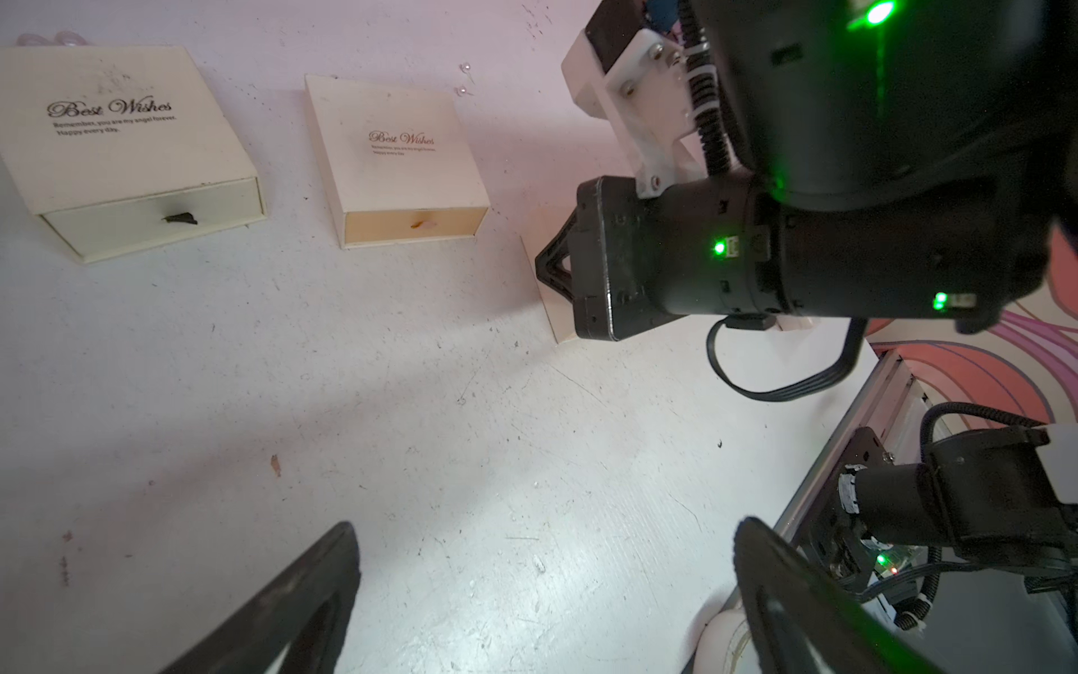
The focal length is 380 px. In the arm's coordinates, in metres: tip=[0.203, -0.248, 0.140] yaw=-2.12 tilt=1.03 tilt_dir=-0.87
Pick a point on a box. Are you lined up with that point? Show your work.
Box: at (121, 150)
Spot straight below the gripper: (424, 542)
Offset right in the image ≈ -0.161 m
Offset up in the image ≈ 0.142 m
Image right, in the arm's axes = (cos(yaw), sin(yaw)) = (cos(-2.12), sin(-2.12)) = (-0.522, -0.853)
Image up, in the arm's axes = (-sin(yaw), cos(yaw)) = (0.853, -0.522)
Move = offset right × image right + offset up × image up = -0.161 × (-0.522, -0.853) + 0.142 × (0.853, -0.522) = (0.205, 0.063) m
Target = tip + move = (0.203, -0.248) + (0.205, 0.063) = (0.408, -0.185) m
Distance to move = √(0.205² + 0.063²) = 0.214 m
Lined up (within 0.02 m)? 0.214 ≥ 0.02, so no
